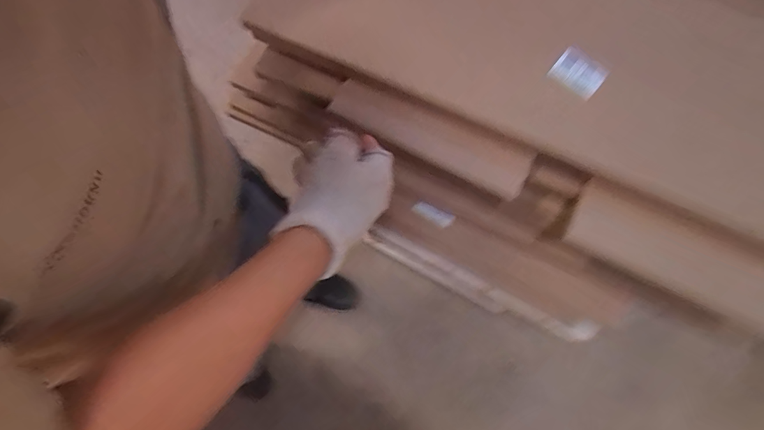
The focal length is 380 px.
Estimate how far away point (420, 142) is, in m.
0.486
